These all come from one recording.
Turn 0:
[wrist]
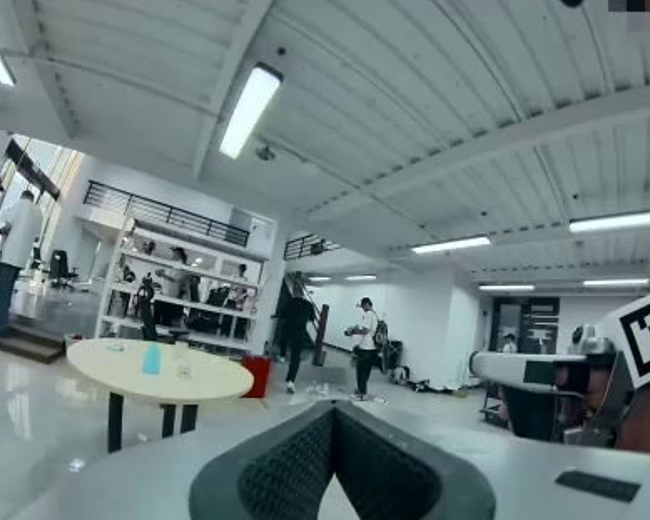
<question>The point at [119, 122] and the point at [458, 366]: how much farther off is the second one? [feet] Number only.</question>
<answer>8.6</answer>
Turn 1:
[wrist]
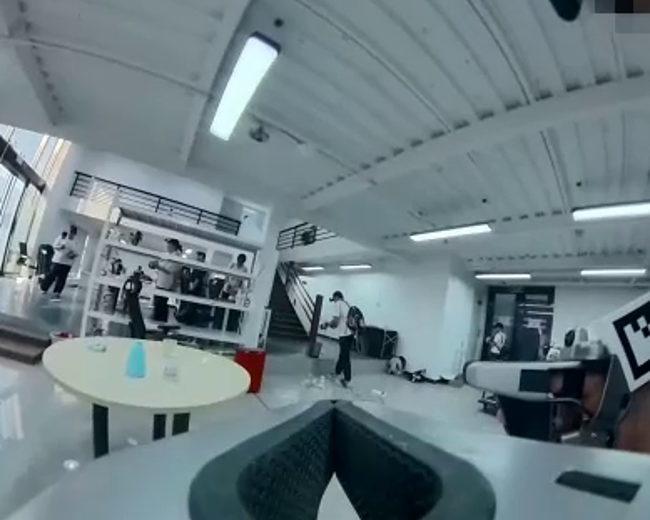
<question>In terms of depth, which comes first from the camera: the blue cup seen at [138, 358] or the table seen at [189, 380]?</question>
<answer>blue cup</answer>
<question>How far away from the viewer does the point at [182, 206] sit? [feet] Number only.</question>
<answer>25.3</answer>
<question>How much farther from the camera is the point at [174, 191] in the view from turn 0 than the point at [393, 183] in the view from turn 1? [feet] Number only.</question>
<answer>14.9</answer>
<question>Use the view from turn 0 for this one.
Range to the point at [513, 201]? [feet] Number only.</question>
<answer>8.5</answer>
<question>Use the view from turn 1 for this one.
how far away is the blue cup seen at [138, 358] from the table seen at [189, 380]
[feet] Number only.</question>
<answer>0.8</answer>
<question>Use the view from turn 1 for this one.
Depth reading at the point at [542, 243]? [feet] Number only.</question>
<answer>11.9</answer>
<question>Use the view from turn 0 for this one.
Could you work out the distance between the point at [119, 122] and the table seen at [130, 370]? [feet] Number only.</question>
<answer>10.3</answer>
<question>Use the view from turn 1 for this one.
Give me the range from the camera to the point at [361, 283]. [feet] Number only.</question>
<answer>21.1</answer>
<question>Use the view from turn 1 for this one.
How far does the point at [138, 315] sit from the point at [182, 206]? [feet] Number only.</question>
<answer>22.1</answer>
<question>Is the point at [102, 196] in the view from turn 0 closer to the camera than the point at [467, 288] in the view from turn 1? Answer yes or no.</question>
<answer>no</answer>
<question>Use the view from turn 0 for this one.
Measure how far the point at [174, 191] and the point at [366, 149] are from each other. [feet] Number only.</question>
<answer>25.0</answer>
